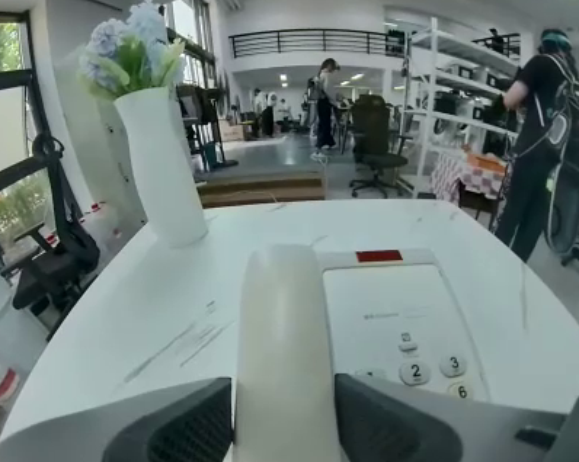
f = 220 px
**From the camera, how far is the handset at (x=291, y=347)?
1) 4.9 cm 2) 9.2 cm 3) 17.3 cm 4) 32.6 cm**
2

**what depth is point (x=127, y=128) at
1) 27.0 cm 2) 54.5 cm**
1

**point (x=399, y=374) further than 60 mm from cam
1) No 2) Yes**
2

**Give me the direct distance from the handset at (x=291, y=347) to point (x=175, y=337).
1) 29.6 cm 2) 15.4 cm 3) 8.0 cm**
2

